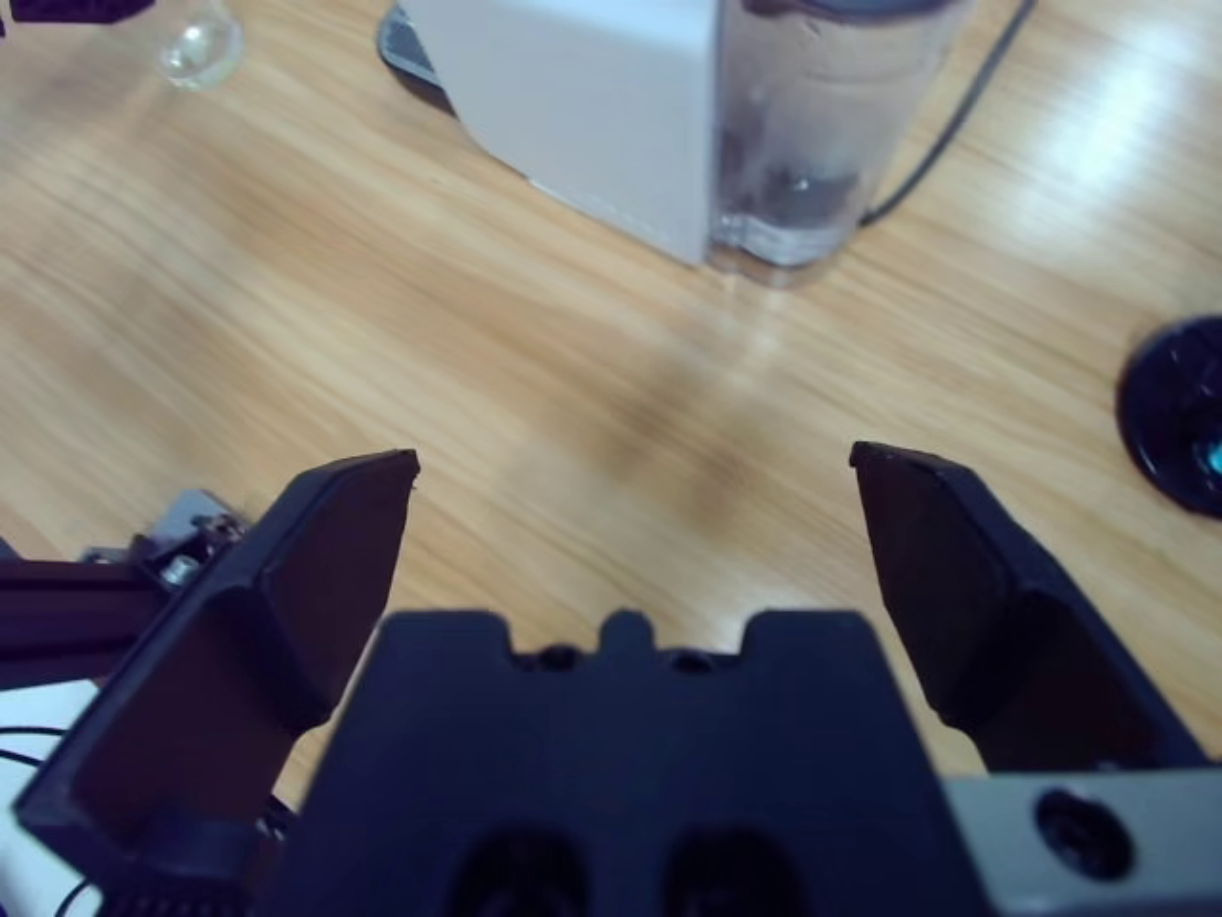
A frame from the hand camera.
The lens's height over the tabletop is 12.2 inches.
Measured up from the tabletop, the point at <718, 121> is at 4.1 inches.
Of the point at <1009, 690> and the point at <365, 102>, the point at <365, 102> is lower.
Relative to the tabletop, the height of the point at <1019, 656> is 8.8 inches.
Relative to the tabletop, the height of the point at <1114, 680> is 9.3 inches.
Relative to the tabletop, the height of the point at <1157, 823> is 10.0 inches.
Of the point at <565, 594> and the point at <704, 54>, the point at <565, 594> is lower.
